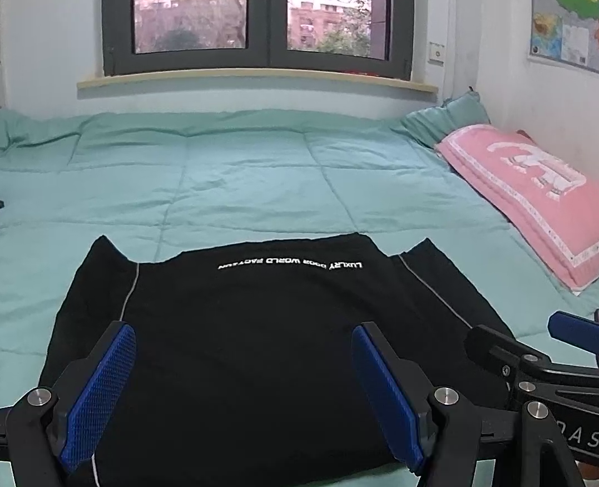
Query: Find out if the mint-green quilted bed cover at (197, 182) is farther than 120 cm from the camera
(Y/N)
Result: N
